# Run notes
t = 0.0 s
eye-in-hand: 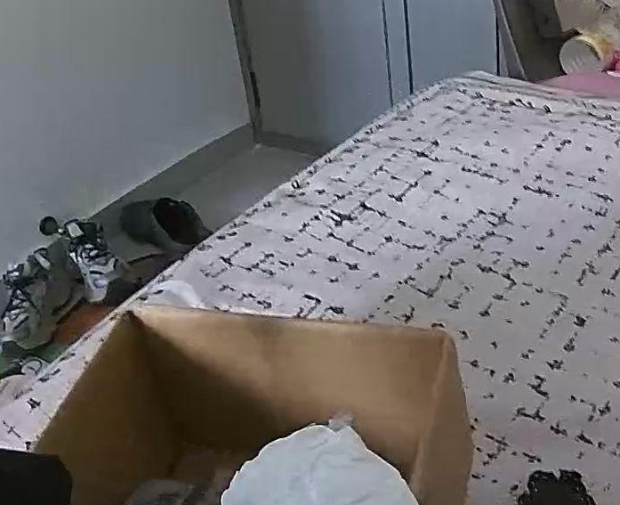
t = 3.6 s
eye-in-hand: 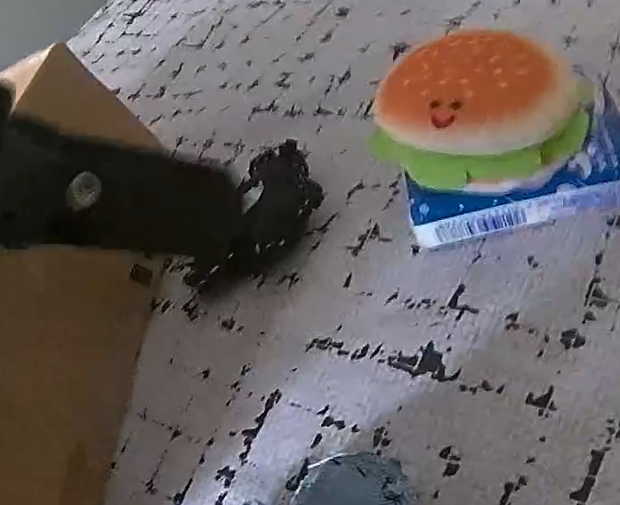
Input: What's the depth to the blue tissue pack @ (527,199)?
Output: 189 millimeters or so.
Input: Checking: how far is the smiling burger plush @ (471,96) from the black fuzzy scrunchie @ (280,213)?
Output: I'd say 87 millimeters.
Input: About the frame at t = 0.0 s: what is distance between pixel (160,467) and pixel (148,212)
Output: roughly 1123 millimeters
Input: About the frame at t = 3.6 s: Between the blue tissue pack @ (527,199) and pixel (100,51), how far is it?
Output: Straight line: 379 millimeters.
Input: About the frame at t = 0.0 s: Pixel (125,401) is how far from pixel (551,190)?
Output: Just about 368 millimeters.
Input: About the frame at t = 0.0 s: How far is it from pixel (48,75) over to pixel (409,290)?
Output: Straight line: 1151 millimeters.
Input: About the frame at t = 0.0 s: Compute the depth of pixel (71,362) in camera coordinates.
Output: 409 millimeters from the camera.
